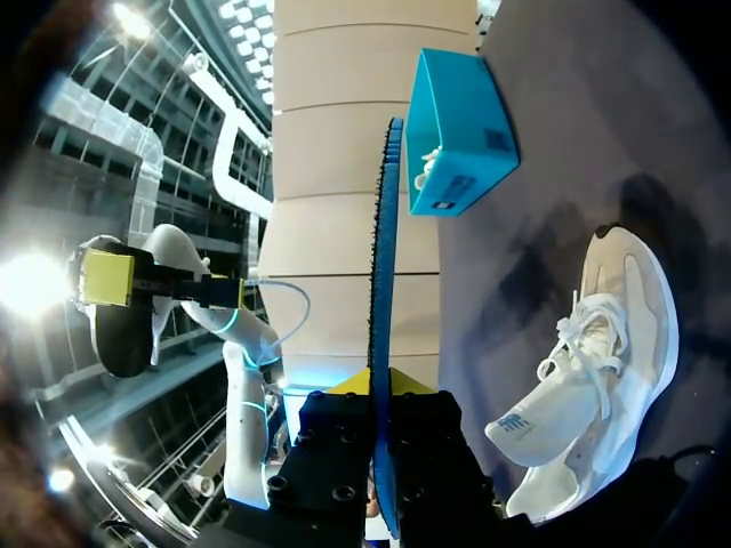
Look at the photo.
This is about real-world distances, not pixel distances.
Euclidean distance the spot at (361, 283) to the spot at (449, 214):
1.10 m.
camera distance the spot at (217, 120) minus the spot at (433, 104):
3.44 m.
Euclidean distance the spot at (217, 120) to the spot at (433, 312):
6.58 m.
the spot at (216, 257) depth from viewpoint:
5.54 m.
the spot at (474, 172) observed depth:
0.38 m.
viewer distance to the spot at (361, 283):
1.66 m.
point-to-point distance the spot at (433, 104)–the spot at (474, 172):
0.32 m.
